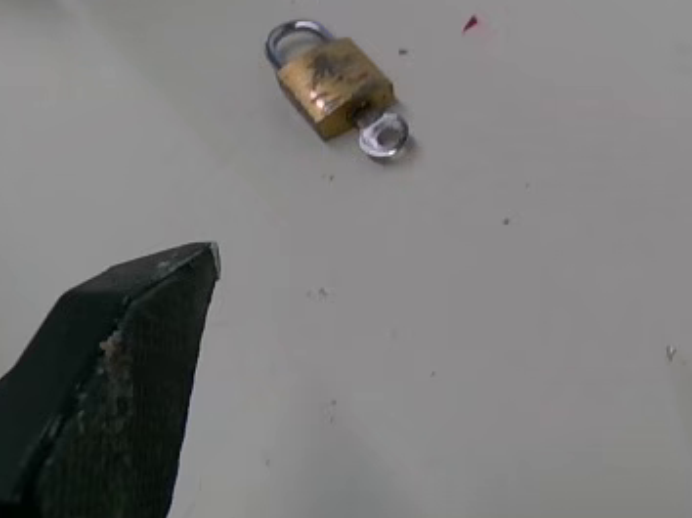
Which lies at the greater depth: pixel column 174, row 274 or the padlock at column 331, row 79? padlock at column 331, row 79
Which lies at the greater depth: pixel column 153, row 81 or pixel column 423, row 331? pixel column 153, row 81
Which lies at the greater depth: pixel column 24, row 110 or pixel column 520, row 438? pixel column 24, row 110
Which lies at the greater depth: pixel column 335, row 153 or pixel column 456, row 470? pixel column 335, row 153
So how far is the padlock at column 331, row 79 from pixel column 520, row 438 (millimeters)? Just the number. 100
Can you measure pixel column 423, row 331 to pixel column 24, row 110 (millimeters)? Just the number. 124
